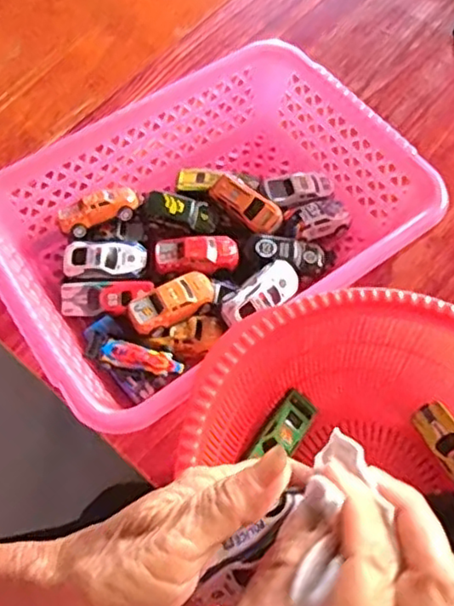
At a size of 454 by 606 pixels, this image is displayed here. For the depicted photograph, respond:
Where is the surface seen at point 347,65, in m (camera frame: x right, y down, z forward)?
(0.121, -0.239, 0.613)

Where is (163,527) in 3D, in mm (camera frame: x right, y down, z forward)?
(-25, 85, 258)

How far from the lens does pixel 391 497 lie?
0.869ft

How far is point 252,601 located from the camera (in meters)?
0.249

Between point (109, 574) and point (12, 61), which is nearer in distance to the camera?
point (109, 574)

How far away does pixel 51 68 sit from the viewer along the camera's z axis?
1.965 ft

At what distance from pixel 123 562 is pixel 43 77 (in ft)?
1.603

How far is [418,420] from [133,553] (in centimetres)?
26.0

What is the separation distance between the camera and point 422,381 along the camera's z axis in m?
0.451

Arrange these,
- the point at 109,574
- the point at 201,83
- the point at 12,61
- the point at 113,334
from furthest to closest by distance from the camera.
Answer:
1. the point at 12,61
2. the point at 201,83
3. the point at 113,334
4. the point at 109,574

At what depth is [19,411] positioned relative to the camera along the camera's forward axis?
0.909 metres

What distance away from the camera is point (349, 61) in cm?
61.7

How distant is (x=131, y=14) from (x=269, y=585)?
577 mm

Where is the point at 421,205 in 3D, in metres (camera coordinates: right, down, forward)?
(0.142, -0.073, 0.465)

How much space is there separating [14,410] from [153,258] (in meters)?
0.533

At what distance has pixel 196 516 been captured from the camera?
0.258 meters

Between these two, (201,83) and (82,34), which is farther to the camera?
(82,34)

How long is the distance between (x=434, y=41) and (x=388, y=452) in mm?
424

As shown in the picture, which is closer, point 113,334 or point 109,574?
point 109,574

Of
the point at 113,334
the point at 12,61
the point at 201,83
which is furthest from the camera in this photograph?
the point at 12,61

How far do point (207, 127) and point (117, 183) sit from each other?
95 millimetres

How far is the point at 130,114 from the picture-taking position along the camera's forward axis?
482mm

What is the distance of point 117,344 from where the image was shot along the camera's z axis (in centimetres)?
45.1
